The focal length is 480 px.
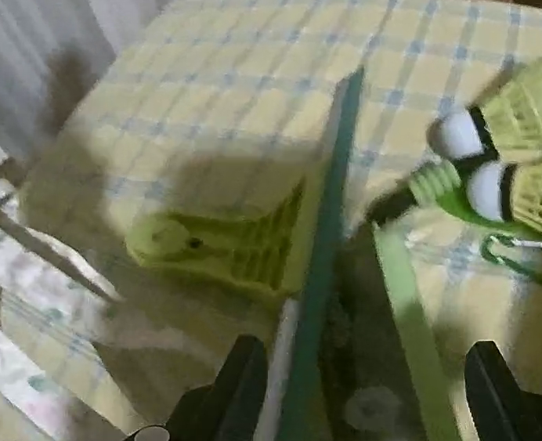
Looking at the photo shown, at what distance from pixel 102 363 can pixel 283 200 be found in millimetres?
117

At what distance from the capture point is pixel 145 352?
8.12 inches

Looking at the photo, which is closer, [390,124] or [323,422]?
[323,422]

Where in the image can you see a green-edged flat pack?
(386, 369)

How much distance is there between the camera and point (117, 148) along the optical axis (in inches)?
11.19

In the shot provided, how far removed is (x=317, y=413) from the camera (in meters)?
0.171

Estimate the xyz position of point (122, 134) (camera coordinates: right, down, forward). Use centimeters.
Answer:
(-9.5, -5.3, 29.1)

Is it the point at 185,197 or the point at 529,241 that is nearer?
the point at 529,241

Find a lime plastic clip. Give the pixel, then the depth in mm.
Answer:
[222, 243], 231 mm

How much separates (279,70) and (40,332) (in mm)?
211

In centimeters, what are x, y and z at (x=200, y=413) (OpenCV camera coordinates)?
(-1.5, 3.6, 8.6)

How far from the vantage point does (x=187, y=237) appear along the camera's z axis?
0.238 m

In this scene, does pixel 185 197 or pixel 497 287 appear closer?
pixel 497 287

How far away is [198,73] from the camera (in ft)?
1.039

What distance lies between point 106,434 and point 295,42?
0.265m

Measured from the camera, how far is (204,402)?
0.089 metres

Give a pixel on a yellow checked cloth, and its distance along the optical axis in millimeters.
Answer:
(237, 63), 314 millimeters

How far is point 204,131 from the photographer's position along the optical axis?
0.280 metres

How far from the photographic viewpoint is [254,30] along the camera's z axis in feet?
1.101

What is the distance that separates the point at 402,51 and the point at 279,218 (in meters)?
0.143
